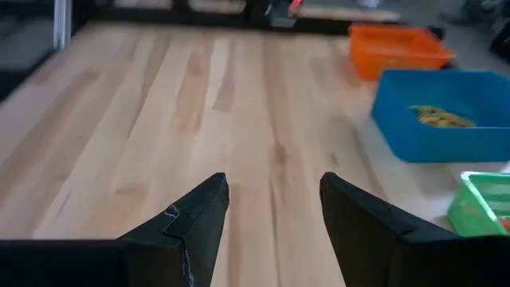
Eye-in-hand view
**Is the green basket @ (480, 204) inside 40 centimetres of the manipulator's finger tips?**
Yes.

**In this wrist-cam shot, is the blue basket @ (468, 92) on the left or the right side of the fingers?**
Right.

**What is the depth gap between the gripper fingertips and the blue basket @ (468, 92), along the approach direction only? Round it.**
About 0.30 metres.

